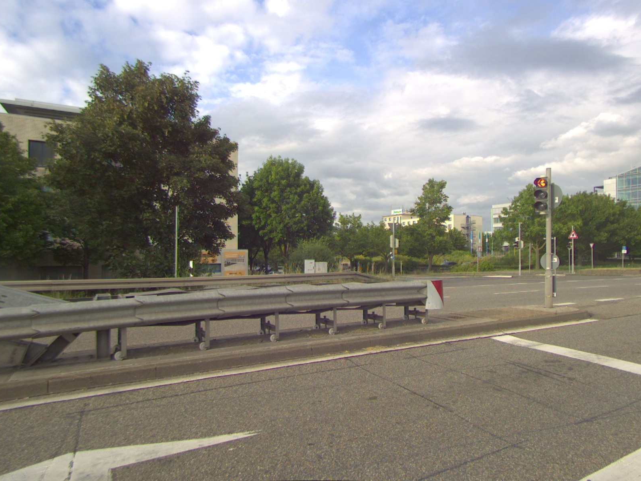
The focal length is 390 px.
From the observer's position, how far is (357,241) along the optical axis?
6623cm

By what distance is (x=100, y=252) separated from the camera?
2617 centimetres

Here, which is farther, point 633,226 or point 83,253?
point 633,226

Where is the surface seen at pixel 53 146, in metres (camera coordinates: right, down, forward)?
(-10.40, -3.50, 15.35)

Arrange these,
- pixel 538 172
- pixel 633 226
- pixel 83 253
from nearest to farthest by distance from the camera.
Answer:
1. pixel 538 172
2. pixel 83 253
3. pixel 633 226

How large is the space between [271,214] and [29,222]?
23220 millimetres

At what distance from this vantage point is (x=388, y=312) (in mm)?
9304

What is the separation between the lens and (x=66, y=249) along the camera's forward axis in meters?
27.6

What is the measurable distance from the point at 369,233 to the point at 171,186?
4888cm

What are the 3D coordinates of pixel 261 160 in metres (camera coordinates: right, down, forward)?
(-6.47, -8.28, 42.72)

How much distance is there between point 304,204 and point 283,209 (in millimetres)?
2329

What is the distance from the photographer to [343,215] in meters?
76.3

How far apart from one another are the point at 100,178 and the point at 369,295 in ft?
43.0

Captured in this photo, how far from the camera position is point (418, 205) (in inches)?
2276

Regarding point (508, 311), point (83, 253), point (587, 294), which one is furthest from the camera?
point (83, 253)

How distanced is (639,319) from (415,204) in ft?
160

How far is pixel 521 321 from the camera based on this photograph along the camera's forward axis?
25.7 ft

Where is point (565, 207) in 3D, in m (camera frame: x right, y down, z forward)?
(29.34, -3.73, 47.36)

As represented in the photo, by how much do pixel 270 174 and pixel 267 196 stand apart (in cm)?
236

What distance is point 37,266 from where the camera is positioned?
30697mm

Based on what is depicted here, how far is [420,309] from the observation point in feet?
23.6

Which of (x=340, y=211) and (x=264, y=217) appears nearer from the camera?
(x=264, y=217)

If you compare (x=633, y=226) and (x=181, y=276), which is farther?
(x=633, y=226)
